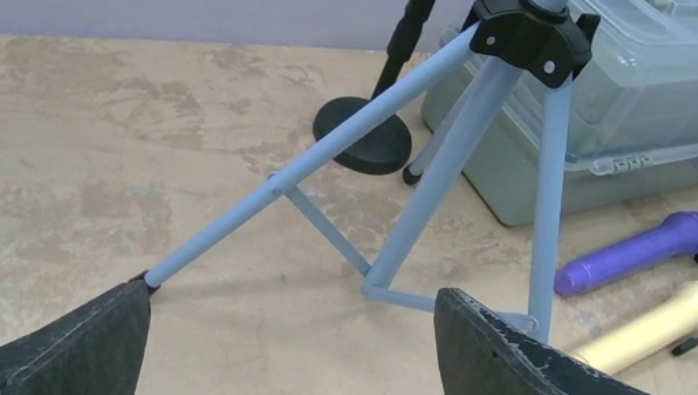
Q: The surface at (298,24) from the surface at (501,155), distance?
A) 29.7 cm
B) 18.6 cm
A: A) 29.7 cm
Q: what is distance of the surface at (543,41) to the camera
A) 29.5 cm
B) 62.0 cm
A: A) 29.5 cm
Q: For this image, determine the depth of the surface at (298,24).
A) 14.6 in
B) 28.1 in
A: B) 28.1 in
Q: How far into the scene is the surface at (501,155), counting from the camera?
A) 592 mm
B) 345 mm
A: A) 592 mm
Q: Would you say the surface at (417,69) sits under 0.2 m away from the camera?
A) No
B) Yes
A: A) No
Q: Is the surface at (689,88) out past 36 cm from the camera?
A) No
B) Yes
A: B) Yes
